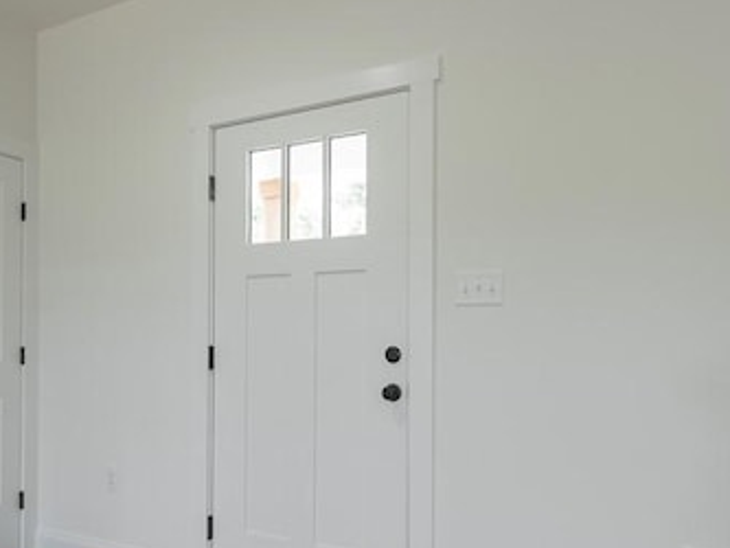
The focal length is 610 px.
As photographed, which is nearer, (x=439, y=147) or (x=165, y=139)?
(x=439, y=147)

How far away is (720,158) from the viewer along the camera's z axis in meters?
1.90

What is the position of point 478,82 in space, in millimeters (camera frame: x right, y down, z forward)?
(386, -649, 2236)

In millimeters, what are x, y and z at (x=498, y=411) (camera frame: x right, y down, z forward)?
(449, 472, 2074)

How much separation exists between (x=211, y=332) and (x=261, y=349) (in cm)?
26

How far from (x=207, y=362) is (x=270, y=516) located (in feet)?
2.28

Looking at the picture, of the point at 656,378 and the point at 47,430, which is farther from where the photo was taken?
the point at 47,430

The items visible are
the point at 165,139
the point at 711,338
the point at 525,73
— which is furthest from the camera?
the point at 165,139

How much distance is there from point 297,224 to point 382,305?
51cm

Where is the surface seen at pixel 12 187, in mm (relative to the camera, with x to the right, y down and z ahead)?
(-1749, -419, 2995)

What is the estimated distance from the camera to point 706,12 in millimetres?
1965

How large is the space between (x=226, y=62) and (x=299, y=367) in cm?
134

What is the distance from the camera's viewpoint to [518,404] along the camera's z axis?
205 centimetres

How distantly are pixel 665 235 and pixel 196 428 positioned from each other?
75.0 inches

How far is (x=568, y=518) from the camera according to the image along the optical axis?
1.95 m

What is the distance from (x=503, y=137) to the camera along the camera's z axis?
2.18m

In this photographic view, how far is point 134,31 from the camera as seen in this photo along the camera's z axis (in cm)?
295

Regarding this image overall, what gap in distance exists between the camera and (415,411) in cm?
218

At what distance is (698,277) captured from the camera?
6.17 feet

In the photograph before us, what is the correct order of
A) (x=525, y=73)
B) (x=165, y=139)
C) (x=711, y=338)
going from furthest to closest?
(x=165, y=139) → (x=525, y=73) → (x=711, y=338)

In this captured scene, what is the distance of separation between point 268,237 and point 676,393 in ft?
5.18

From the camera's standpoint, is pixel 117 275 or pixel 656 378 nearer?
pixel 656 378

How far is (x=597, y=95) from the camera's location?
81.3 inches
